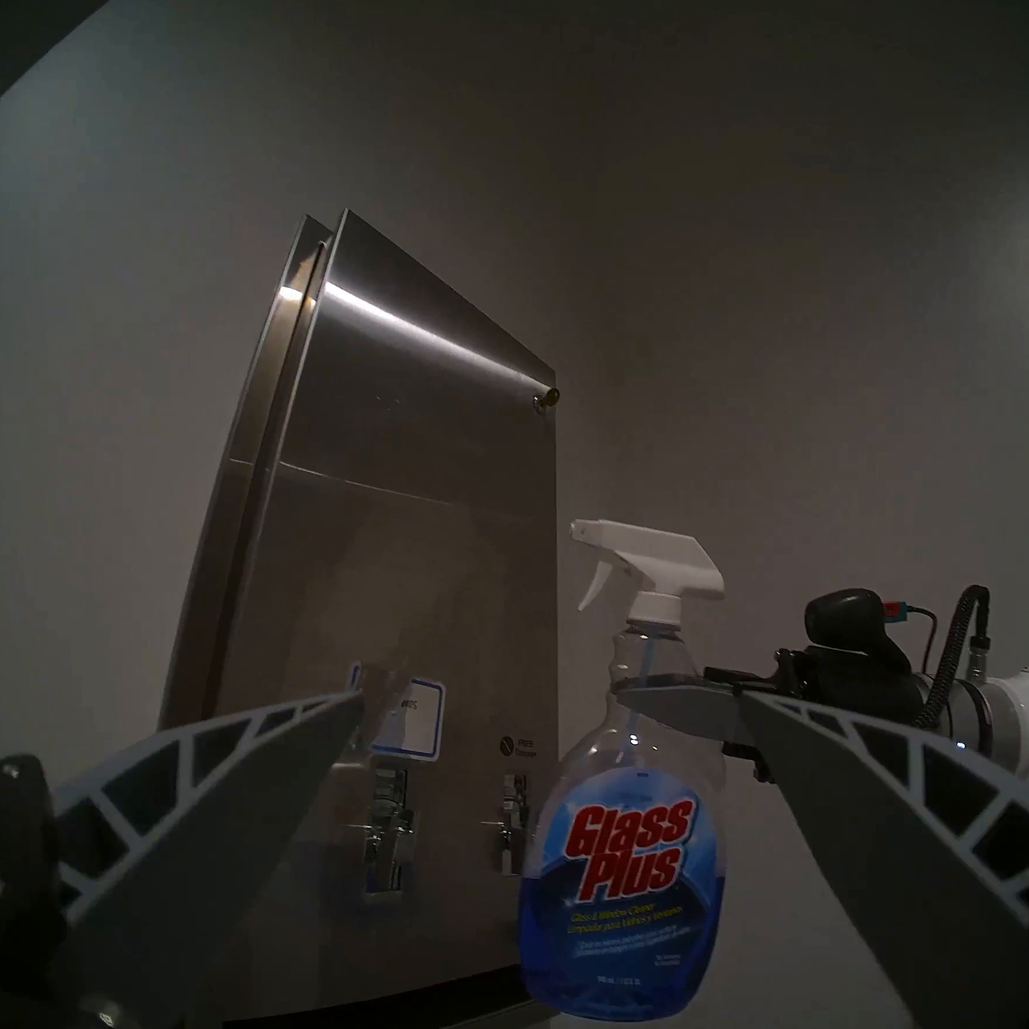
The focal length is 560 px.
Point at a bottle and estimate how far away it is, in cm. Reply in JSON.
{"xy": [625, 863], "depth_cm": 28.2}
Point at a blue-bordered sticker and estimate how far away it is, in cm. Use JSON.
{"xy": [413, 727], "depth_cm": 40.4}
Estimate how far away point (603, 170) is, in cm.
115.5
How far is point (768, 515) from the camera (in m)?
0.751
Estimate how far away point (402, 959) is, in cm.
34.2
